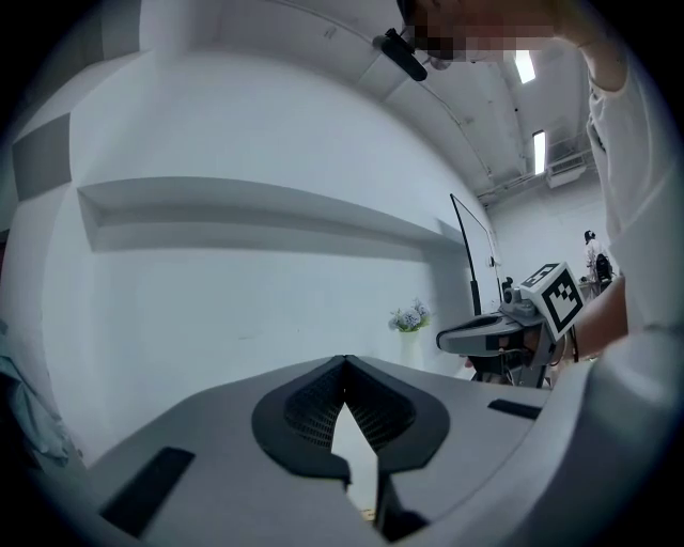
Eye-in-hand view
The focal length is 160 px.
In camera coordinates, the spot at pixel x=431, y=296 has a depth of 109.4 centimeters.
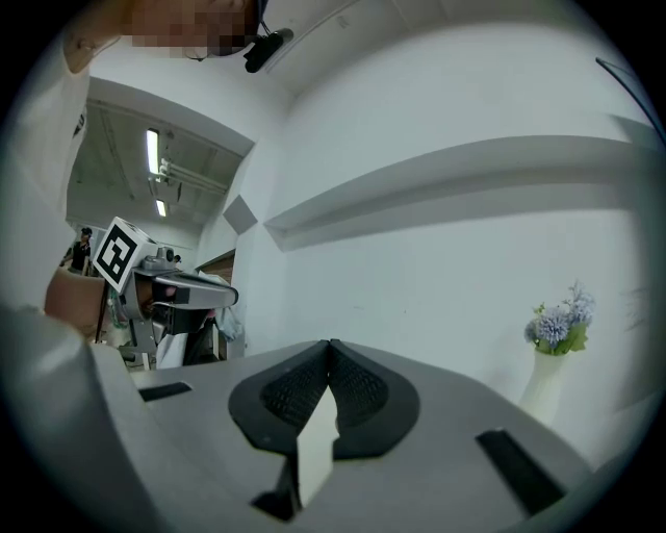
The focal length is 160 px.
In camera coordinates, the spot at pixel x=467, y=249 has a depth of 40.5 centimeters.
